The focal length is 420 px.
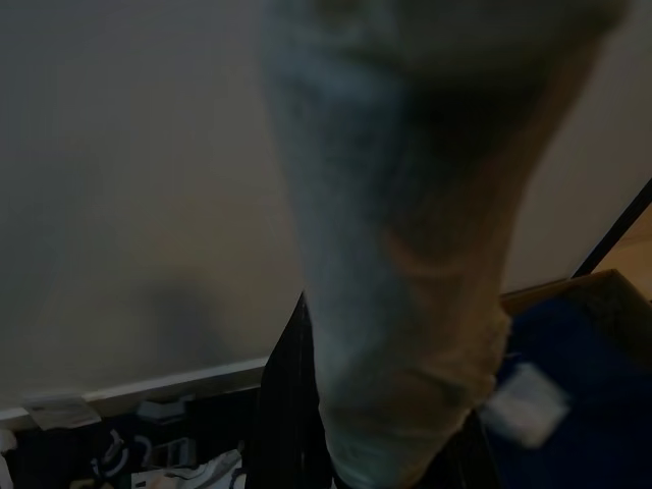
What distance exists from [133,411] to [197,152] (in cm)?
52.9

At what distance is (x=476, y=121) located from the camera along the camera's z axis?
0.158ft

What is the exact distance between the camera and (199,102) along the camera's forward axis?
0.32m

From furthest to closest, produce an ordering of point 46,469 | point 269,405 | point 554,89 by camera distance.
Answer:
point 46,469 → point 269,405 → point 554,89

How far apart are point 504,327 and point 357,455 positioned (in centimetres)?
3.1

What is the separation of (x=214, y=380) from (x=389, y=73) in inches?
26.79

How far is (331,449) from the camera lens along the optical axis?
67 millimetres

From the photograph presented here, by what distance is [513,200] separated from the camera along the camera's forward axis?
54mm

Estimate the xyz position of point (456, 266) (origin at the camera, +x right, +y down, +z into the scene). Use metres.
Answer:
(0.018, 0.003, 0.056)

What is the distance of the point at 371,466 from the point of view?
64 mm

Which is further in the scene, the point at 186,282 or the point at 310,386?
the point at 186,282

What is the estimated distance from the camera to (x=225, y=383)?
676mm

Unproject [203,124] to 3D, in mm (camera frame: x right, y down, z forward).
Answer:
(-95, -96, 336)

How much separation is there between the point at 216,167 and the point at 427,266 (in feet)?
1.11

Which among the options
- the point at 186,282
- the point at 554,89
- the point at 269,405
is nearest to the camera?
the point at 554,89

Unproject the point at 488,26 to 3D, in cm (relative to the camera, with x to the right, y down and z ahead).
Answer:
(1.8, -2.3, 4.4)

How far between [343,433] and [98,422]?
30.43 inches

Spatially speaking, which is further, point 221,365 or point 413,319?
point 221,365

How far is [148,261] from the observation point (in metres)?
0.44

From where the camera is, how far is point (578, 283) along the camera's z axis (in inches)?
26.57

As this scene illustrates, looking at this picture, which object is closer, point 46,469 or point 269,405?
point 269,405

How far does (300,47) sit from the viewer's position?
52mm
